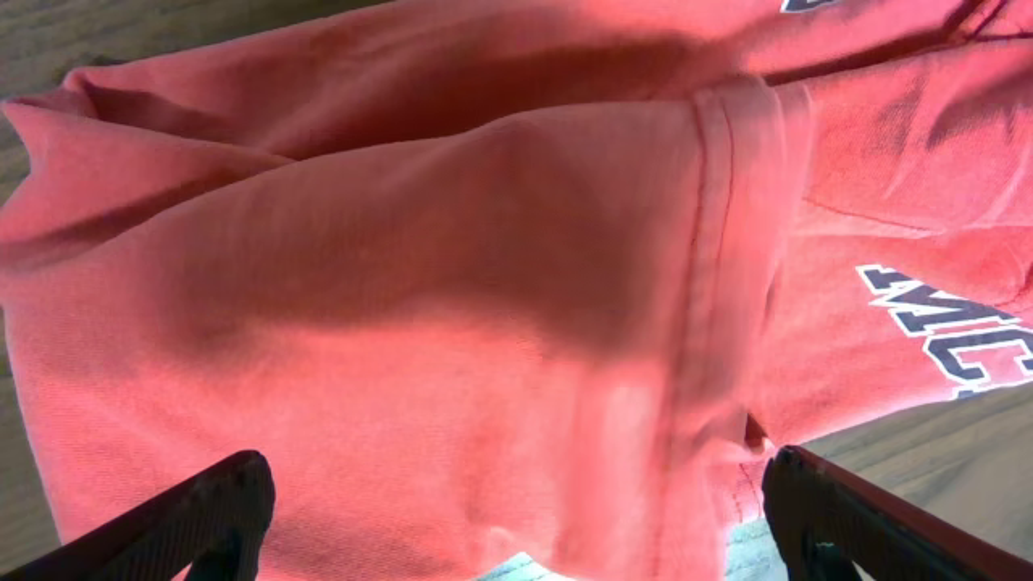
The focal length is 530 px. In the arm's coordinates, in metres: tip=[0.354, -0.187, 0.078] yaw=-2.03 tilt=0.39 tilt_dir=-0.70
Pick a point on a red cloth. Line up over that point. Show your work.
Red cloth: pixel (399, 228)
Spot straight below the gripper: (499, 397)
Offset right in the image ≈ -0.026 m
Offset up in the image ≈ 0.046 m
Image right, in the arm's axes = (cos(yaw), sin(yaw)) = (cos(-2.03), sin(-2.03)) = (-0.443, -0.896)
Image up, in the arm's axes = (-sin(yaw), cos(yaw)) = (0.896, -0.443)
Move = offset right × image right + offset up × image up = -0.026 × (-0.443, -0.896) + 0.046 × (0.896, -0.443) = (0.053, 0.003) m
Goal = tip + move = (0.354, -0.187) + (0.053, 0.003) = (0.407, -0.184) m
Distance to move = √(0.053² + 0.003²) = 0.053 m
Lined up before moving (within 0.02 m)? 0.053 ≥ 0.02, so no
